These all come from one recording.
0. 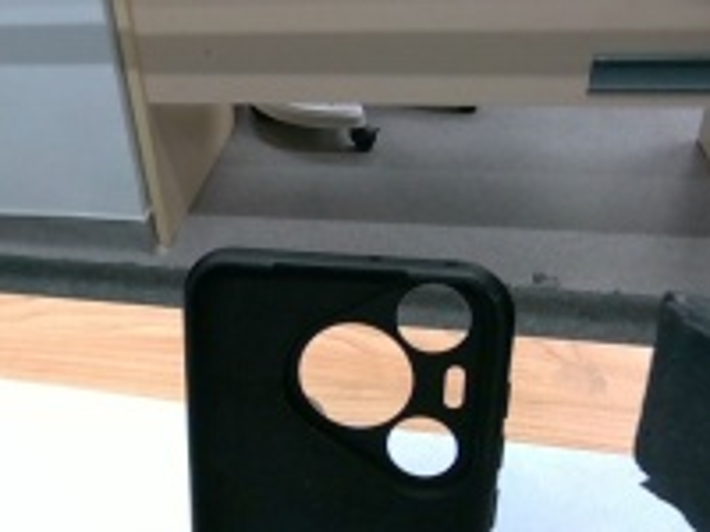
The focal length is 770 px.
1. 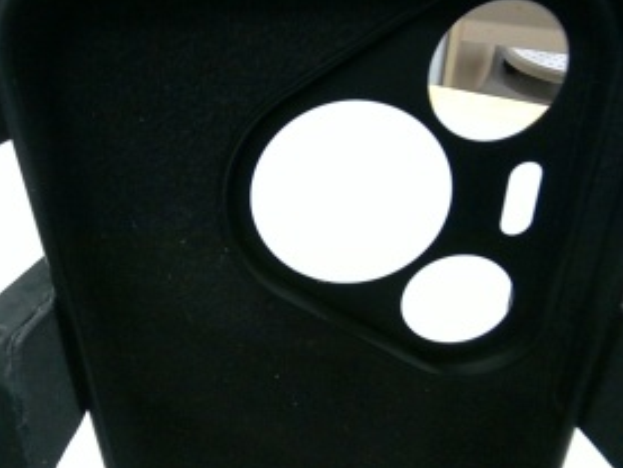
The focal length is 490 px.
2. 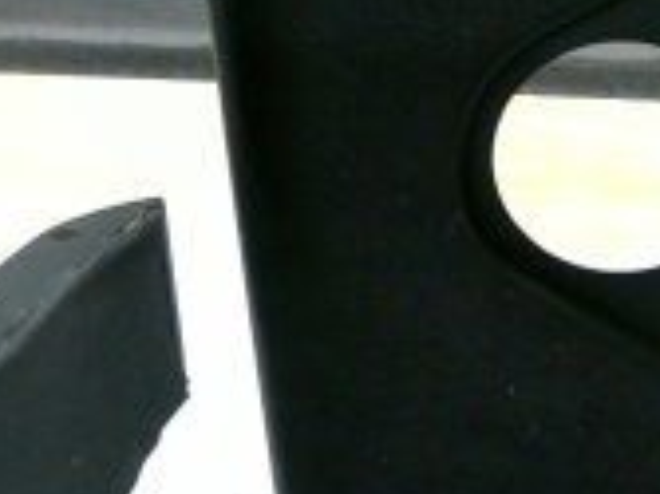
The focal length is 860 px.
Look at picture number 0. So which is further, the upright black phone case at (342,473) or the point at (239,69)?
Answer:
the point at (239,69)
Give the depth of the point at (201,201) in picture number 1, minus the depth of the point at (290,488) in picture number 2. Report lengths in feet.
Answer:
-0.2 feet
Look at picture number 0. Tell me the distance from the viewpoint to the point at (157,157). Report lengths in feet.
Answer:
~5.0 feet
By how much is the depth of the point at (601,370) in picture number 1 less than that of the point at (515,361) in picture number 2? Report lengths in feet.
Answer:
0.1 feet
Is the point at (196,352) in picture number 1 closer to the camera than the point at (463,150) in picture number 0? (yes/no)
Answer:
yes
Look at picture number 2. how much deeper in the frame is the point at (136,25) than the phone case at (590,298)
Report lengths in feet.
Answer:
~4.7 feet
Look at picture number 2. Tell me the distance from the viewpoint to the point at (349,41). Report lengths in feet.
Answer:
~0.3 feet
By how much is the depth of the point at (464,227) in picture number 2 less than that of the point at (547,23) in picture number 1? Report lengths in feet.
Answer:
3.9 feet
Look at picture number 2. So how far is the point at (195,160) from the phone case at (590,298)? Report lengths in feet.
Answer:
~0.8 feet
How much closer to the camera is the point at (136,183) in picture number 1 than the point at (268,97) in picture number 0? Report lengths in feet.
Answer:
4.4 feet
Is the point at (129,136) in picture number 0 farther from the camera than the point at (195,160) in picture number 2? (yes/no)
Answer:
yes
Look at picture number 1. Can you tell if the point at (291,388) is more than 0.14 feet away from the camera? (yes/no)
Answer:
yes
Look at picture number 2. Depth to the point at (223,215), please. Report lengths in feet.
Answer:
~0.9 feet
